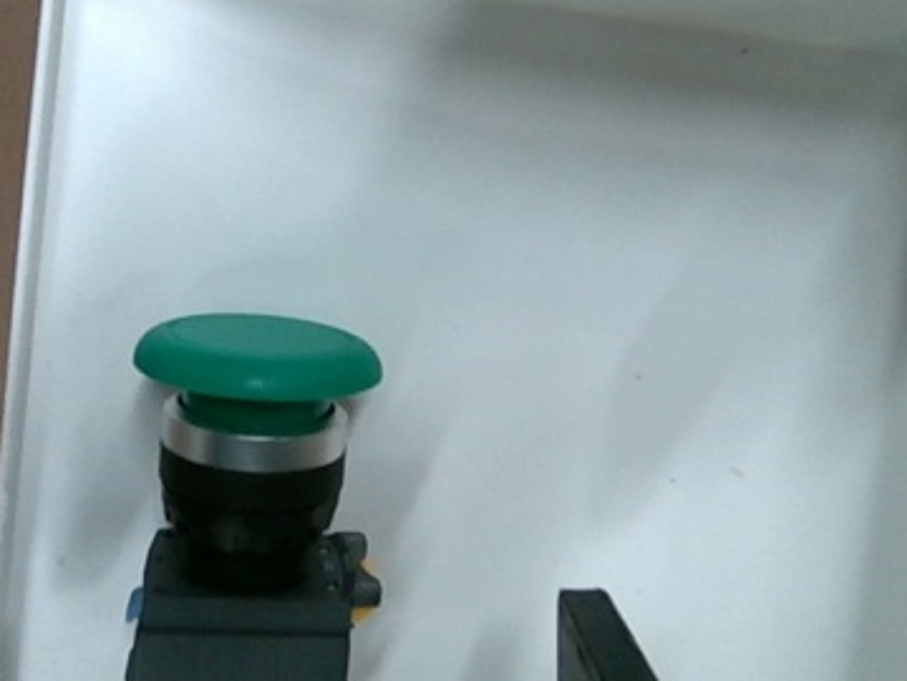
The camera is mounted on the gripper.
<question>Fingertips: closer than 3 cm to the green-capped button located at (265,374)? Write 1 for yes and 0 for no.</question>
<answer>0</answer>
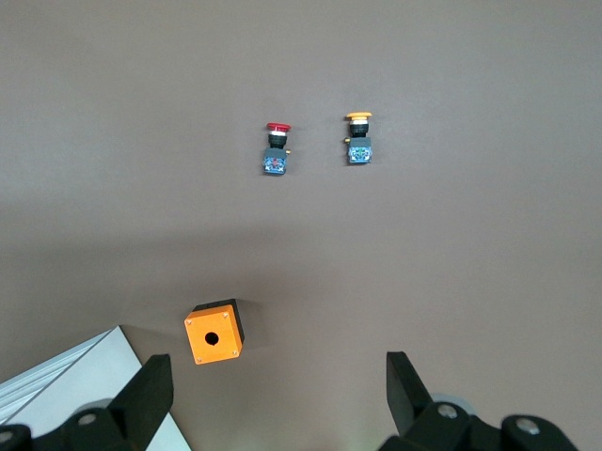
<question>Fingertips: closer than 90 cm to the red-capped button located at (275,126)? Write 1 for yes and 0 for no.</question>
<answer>1</answer>
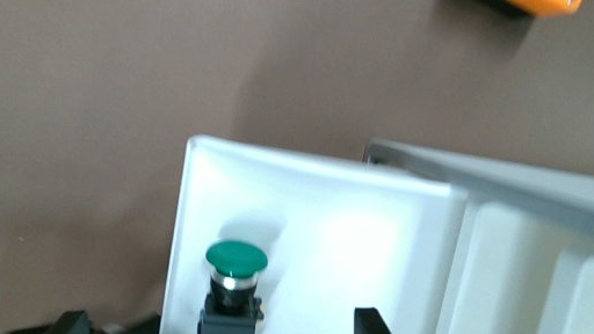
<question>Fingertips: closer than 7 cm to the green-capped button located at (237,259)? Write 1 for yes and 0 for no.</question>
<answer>0</answer>
